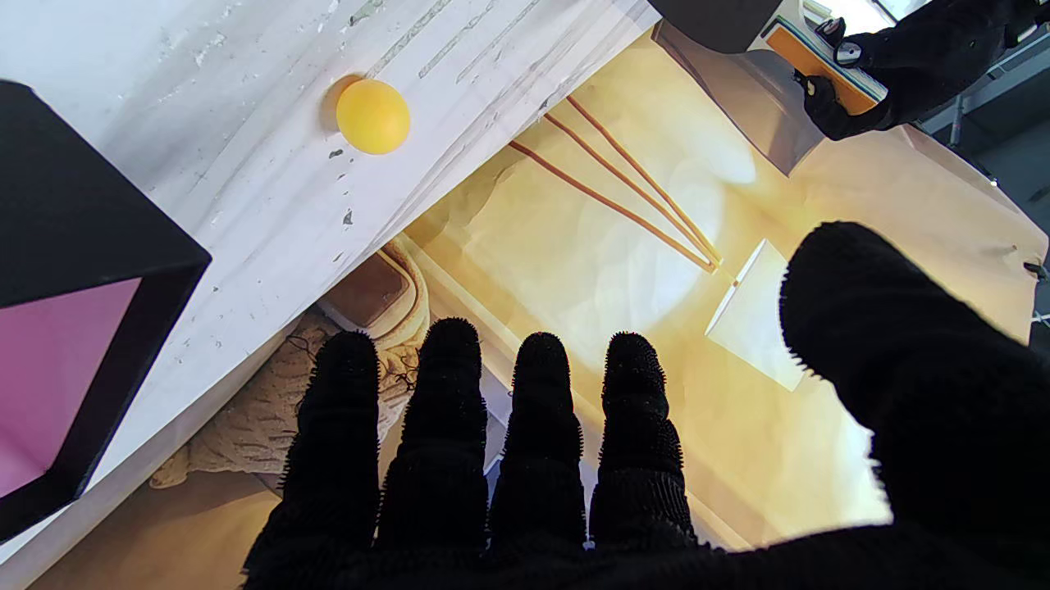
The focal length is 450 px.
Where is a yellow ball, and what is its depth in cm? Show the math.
Location: (373, 117)
Endpoints: (348, 141), (397, 92)
Size in the image = sqrt((397 - 348)^2 + (141 - 92)^2) = 69 px
Real size ≈ 3.9 cm
Depth = focal length * real size / size in the image = 450 * 3.9 / 69 = 25.4 cm
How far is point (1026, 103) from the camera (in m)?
4.08
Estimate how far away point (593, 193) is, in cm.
69.6
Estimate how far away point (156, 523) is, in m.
0.44
